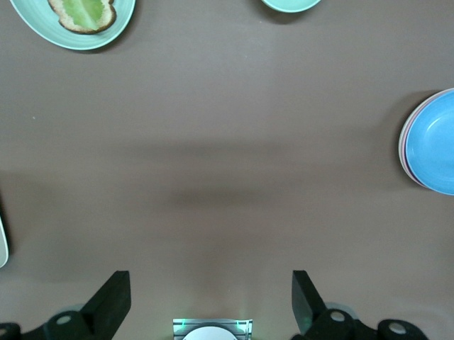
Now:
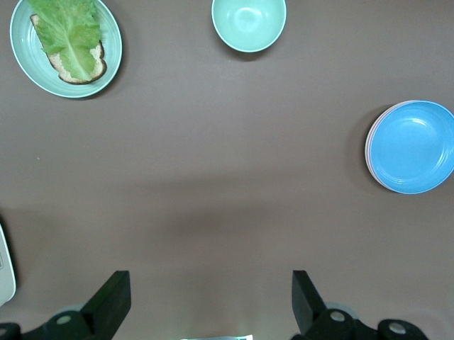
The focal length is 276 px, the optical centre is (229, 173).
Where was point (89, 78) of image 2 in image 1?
[96, 28]
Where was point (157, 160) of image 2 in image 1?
[168, 130]
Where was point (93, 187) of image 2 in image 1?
[95, 155]
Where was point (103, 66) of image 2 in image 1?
[113, 14]
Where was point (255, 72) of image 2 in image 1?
[289, 38]
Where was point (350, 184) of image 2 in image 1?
[376, 175]
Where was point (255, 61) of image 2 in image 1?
[289, 24]
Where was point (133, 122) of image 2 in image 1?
[143, 85]
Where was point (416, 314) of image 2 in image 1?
[423, 312]
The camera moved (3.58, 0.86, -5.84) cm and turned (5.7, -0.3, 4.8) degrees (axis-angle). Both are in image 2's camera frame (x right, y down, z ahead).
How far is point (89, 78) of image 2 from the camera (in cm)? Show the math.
In image 1: (96, 28)
Lens distortion: small
With the camera's turn undone = (96, 28) rotated by (-5.7, 0.3, -4.8) degrees = (93, 72)
Parallax in y = 72 - 78 = -6 px, too small to triangulate
Depth ≈ 49.6 cm
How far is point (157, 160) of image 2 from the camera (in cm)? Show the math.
In image 1: (168, 130)
Lens distortion: small
With the camera's turn undone = (168, 130) rotated by (-5.7, 0.3, -4.8) degrees = (168, 163)
Parallax in x = 168 - 157 = 11 px
Pixels from centre = 168 - 229 = -61 px
Depth = (focal length * move right - pixels from centre * move ahead) / parallax = (276 * 3.58 - (-61) * (-5.84)) / 11 = (988.08 - 356.24) / 11 = 631.84 / 11 = 57.4 cm
